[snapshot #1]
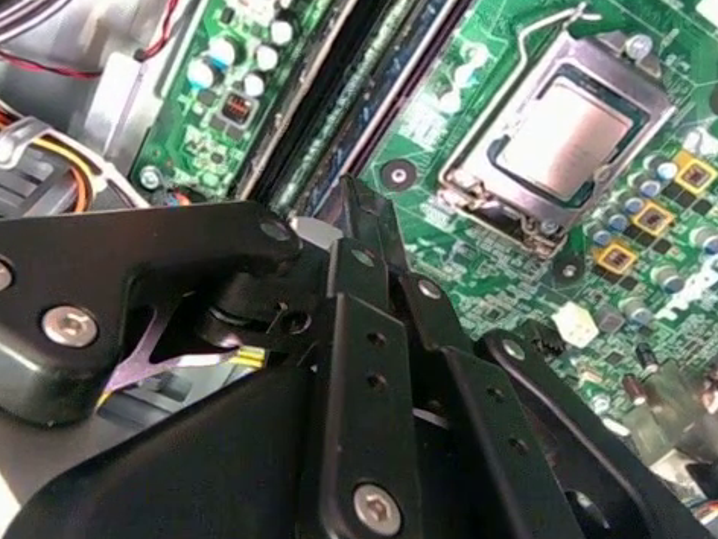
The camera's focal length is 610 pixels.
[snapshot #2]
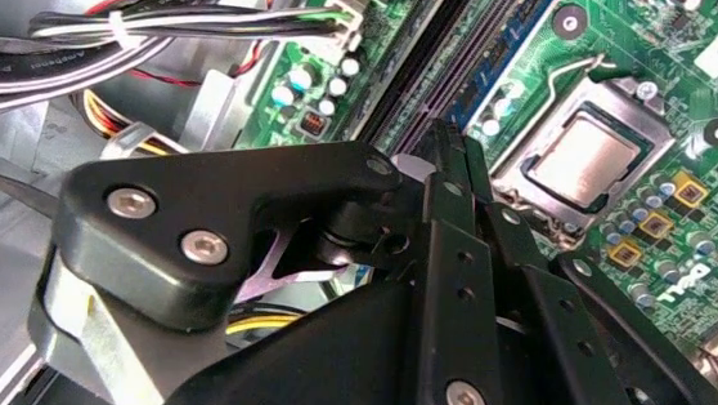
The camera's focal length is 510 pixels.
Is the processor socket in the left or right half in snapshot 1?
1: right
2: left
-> 1
